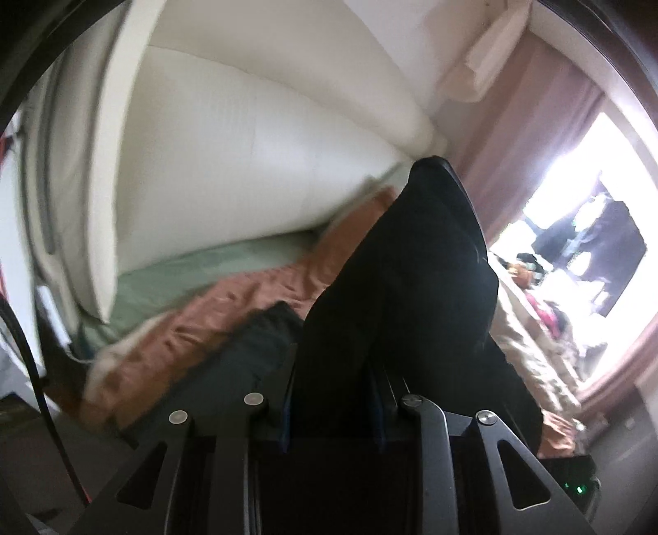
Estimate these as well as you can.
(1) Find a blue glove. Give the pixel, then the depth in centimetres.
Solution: This photo doesn't show any blue glove.
(2) Find a cream padded headboard. Give the pixel, then the depth in centimetres.
Solution: (230,165), 40.1 centimetres
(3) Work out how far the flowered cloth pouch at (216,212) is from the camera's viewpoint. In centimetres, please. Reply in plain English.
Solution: I can't find the flowered cloth pouch in this picture.
(4) Quick check: how far is the point at (489,122) from the point at (427,136)? In centimetres, please. Reply in plain English.
Solution: The distance from the point at (489,122) to the point at (427,136) is 50.5 centimetres.
